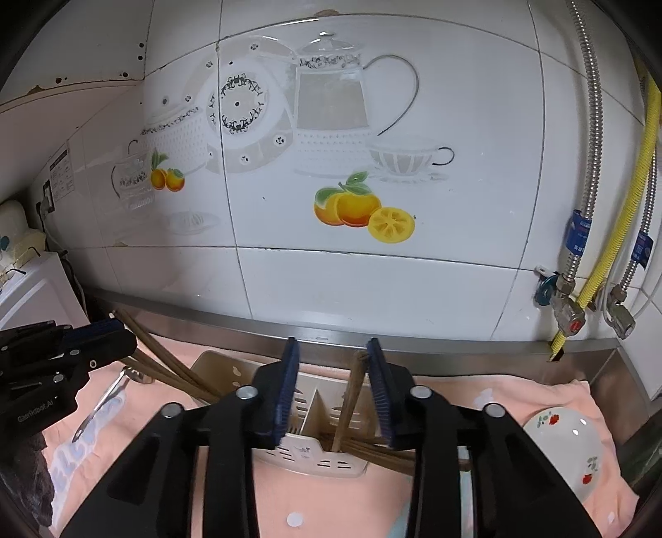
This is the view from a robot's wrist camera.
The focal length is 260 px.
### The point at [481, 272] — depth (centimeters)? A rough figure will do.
24 cm

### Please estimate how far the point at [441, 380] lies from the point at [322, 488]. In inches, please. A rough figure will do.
8 in

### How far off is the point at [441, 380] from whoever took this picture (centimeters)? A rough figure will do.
30 cm

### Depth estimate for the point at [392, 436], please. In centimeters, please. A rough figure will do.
7 cm

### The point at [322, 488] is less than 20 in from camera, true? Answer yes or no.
yes

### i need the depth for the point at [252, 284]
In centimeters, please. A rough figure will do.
31 cm

